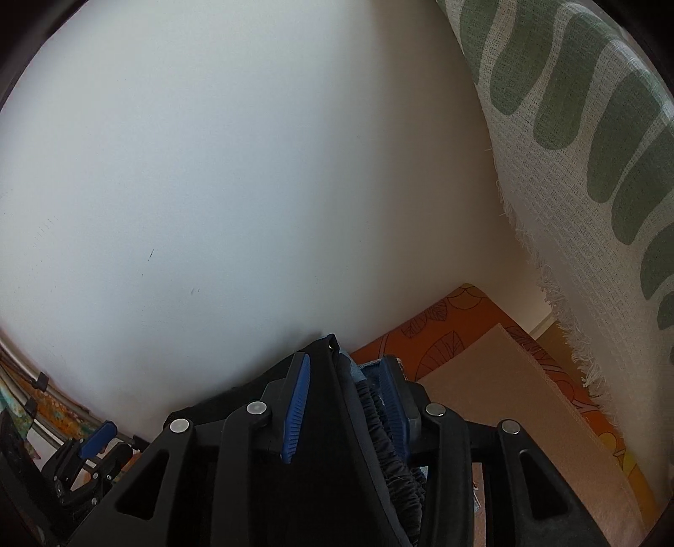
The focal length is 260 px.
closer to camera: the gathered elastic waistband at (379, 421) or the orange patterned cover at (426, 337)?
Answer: The gathered elastic waistband
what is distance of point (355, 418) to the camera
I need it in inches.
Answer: 7.1 inches
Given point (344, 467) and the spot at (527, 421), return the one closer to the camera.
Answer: Point (344, 467)
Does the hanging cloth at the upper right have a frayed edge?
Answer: Yes, its edge is frayed.
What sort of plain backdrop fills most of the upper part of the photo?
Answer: A pale, plain wall
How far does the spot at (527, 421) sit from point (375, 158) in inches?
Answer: 11.2 inches
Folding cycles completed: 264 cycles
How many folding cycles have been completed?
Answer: 264 folding cycles have been completed.
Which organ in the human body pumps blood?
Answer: The heart
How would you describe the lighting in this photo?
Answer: Dim and uneven
